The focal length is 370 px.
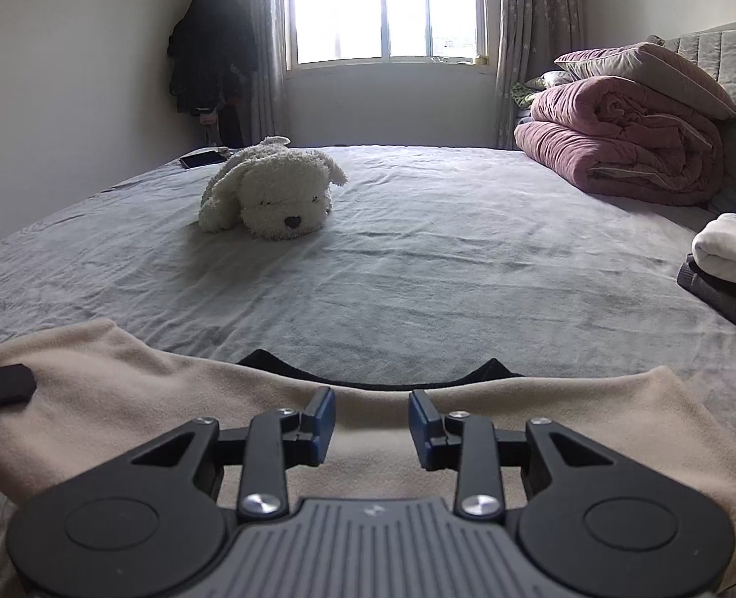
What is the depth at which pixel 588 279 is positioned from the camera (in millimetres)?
350

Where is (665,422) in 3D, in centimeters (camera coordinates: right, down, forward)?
(15.0, 6.2, 13.6)

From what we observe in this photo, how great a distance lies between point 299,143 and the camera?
8.030 ft

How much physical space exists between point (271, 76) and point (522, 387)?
2594mm

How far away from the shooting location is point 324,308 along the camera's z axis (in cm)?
31.5

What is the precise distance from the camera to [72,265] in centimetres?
44.1

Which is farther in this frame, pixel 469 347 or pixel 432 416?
pixel 469 347

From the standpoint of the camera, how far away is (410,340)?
0.902ft

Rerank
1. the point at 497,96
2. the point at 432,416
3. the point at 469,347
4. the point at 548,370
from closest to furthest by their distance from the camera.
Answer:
the point at 432,416, the point at 548,370, the point at 469,347, the point at 497,96

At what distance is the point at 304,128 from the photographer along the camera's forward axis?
239.7 centimetres

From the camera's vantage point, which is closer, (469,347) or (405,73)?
(469,347)

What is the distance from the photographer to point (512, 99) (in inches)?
74.79

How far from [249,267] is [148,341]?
15.4 cm

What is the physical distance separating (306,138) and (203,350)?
247.1 centimetres

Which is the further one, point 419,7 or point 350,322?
point 419,7

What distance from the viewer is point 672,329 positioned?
26.4 cm

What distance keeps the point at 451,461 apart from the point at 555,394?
105 mm

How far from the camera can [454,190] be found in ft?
2.300

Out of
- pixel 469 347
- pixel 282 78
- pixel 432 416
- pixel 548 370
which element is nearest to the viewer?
pixel 432 416

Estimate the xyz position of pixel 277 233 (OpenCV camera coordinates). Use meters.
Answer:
(-0.118, -0.086, 0.472)

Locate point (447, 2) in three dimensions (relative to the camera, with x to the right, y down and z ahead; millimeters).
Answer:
(544, -2058, 1945)

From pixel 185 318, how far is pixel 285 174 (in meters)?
0.235

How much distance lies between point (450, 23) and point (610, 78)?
1930mm
